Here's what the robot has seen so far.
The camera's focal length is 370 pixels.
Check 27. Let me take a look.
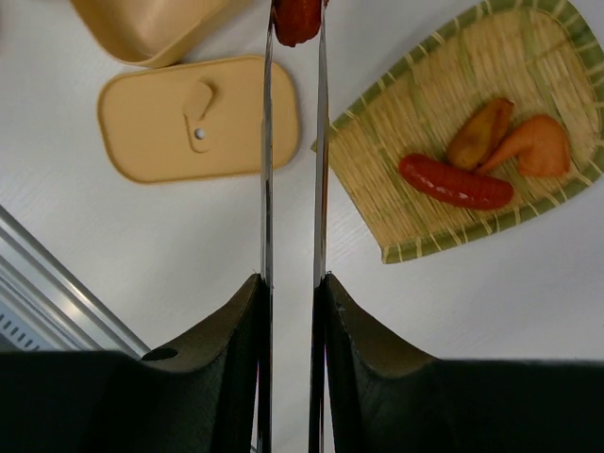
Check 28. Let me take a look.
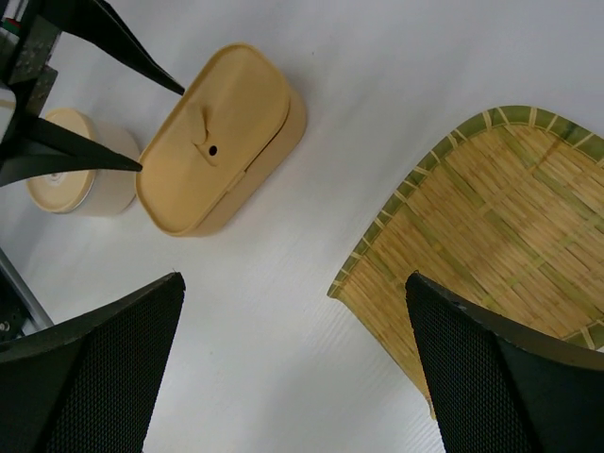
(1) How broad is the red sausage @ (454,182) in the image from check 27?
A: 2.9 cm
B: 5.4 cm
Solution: A: 2.9 cm
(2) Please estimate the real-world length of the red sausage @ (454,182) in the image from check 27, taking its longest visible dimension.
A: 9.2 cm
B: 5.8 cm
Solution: A: 9.2 cm
